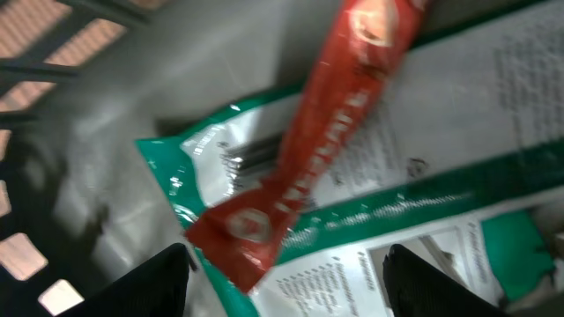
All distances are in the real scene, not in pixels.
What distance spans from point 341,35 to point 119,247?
15.0 cm

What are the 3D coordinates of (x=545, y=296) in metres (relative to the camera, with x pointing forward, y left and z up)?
(0.125, -0.115, -0.060)

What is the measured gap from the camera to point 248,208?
107 mm

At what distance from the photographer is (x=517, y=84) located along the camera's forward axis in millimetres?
105

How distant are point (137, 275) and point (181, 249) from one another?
0.02 metres

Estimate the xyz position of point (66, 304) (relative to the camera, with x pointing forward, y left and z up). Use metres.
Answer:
(0.134, 0.103, -0.069)

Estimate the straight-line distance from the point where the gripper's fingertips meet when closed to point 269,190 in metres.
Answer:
0.03

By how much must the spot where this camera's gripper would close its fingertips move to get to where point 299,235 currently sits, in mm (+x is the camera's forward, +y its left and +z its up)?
(35, -8, -1)

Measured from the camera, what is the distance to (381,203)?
0.403 feet

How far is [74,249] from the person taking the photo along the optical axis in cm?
14.6

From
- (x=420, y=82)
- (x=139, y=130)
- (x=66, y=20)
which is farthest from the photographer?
(x=139, y=130)

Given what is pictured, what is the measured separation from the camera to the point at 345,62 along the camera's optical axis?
101 millimetres

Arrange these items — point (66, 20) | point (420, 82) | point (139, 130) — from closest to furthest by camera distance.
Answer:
point (66, 20), point (420, 82), point (139, 130)

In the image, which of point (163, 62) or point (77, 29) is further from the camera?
point (163, 62)

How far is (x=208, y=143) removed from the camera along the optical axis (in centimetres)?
12.4

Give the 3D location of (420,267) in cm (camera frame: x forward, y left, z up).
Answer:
(7.4, -3.6, -2.8)

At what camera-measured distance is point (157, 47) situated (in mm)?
116

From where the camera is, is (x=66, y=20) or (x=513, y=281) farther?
(x=513, y=281)

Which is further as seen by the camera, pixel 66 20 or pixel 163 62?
pixel 163 62

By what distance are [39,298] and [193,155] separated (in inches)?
3.71

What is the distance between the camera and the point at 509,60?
4.08 inches

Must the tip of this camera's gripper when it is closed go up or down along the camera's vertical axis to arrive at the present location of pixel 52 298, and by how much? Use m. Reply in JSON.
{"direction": "down", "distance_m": 0.030}

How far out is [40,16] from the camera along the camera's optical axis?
0.07 metres

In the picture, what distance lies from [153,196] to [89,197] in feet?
0.11

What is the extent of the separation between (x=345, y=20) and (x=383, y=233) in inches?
3.49

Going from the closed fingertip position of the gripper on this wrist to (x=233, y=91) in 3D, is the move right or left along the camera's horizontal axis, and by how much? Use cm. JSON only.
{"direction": "left", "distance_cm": 2.0}
